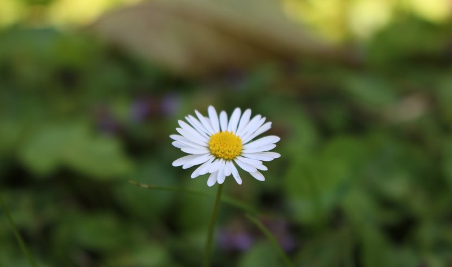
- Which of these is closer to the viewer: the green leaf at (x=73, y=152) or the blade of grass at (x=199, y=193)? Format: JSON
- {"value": "blade of grass"}
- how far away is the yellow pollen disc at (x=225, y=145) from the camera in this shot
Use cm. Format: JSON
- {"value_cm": 14.8}
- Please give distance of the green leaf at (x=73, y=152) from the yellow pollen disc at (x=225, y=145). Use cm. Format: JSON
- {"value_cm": 8.4}
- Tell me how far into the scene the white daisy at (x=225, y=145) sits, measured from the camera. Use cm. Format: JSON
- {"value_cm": 14.8}
